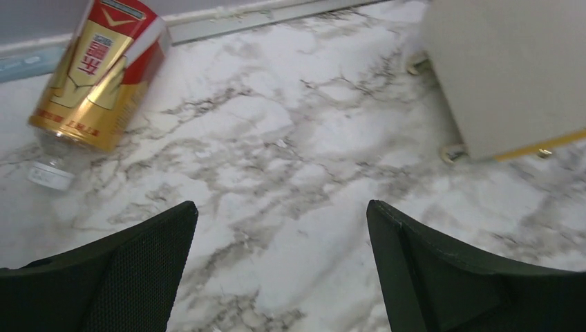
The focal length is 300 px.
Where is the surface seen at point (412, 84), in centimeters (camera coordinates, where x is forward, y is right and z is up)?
(39.5, 15.5, 11.4)

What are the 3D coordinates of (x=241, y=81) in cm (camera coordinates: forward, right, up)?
(34.8, -6.3, 10.3)

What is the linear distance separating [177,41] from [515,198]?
1.545 feet

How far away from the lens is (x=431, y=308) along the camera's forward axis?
3.24 inches

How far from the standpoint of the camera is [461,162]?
390 millimetres

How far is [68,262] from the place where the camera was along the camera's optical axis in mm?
76

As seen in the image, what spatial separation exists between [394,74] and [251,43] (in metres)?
0.188

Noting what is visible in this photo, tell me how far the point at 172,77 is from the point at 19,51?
0.491 ft

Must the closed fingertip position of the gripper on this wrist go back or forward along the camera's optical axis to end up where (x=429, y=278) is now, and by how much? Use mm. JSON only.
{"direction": "back", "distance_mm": 66}

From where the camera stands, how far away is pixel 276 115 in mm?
349

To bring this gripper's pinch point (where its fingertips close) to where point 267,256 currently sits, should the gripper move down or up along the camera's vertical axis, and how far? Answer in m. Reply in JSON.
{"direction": "down", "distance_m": 0.074}

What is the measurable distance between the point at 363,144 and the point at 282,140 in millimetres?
99

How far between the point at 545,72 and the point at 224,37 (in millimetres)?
313

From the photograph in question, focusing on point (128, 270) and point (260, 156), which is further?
point (260, 156)

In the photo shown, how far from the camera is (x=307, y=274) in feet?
1.062

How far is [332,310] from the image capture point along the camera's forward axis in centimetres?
32.2

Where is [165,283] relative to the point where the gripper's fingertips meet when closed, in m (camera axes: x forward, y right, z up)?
(-0.034, -0.043, -0.026)

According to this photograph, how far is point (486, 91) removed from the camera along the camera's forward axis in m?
0.273

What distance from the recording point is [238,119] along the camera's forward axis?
1.111 feet

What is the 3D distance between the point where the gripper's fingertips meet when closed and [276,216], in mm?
182

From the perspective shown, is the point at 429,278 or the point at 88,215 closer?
the point at 429,278

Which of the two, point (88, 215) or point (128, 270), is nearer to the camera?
point (128, 270)

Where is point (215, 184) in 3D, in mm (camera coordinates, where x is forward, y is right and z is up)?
(321, -86, -15)

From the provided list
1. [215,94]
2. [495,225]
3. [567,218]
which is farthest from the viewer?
[567,218]

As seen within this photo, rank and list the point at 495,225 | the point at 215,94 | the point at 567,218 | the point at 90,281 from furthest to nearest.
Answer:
the point at 567,218
the point at 495,225
the point at 215,94
the point at 90,281

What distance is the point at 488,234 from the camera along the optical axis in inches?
14.91

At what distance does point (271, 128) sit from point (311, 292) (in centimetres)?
18.6
